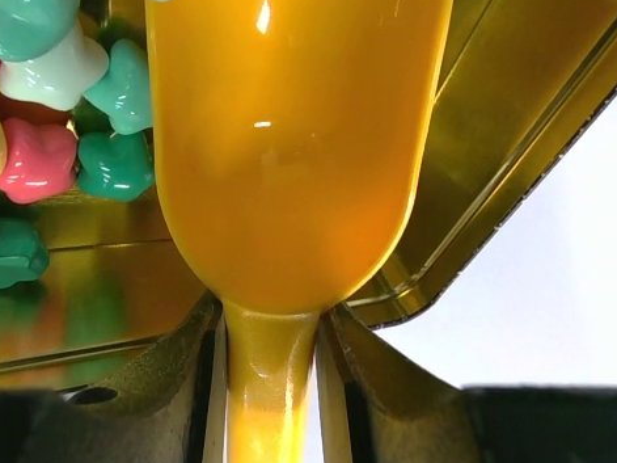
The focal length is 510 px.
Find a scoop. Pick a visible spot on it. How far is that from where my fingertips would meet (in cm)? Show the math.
Where the fingertips would meet: at (274, 289), depth: about 14.9 cm
Scoop: at (296, 53), depth: about 10.3 cm
Forward = object depth - fingertip depth = 10.3 - 14.9 = -4.6 cm
Right of the fingertips: about 0.5 cm
Down from the fingertips: about -5.4 cm
Straight-line distance = sqrt(forward^2 + right^2 + down^2) = sqrt((-4.6)^2 + 0.5^2 + (-5.4)^2) = 7.1 cm
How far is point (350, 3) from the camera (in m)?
0.101
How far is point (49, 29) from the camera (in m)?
0.108
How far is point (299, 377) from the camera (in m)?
0.121
